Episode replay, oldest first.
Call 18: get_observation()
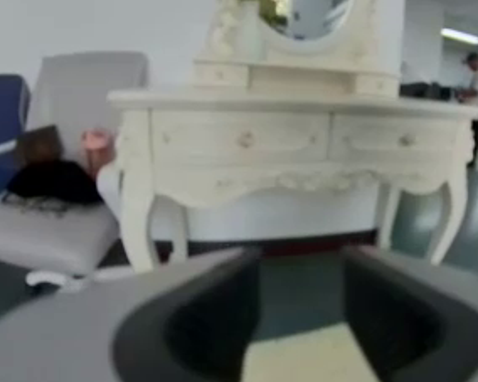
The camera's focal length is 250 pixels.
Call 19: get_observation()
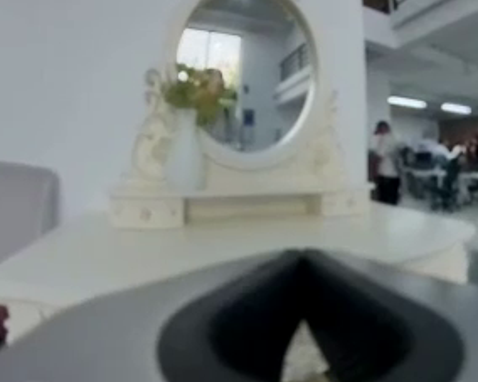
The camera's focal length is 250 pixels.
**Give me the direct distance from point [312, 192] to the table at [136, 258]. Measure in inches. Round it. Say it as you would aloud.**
Eighteen inches

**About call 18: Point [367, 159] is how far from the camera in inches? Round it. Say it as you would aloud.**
Twenty-two inches

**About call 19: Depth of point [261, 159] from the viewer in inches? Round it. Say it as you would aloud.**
Thirty inches

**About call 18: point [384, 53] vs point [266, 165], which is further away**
Point [384, 53]

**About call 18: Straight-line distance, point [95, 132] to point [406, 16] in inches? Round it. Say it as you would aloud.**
One hundred eighty inches

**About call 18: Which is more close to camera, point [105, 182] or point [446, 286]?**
Point [446, 286]

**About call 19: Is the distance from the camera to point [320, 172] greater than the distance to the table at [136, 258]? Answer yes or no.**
Yes

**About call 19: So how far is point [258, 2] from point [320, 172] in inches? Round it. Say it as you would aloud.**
Twenty-four inches

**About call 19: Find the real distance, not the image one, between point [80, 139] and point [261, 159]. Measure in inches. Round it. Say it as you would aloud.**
Twenty-one inches

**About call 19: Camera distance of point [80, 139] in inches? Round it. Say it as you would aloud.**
Twenty-seven inches

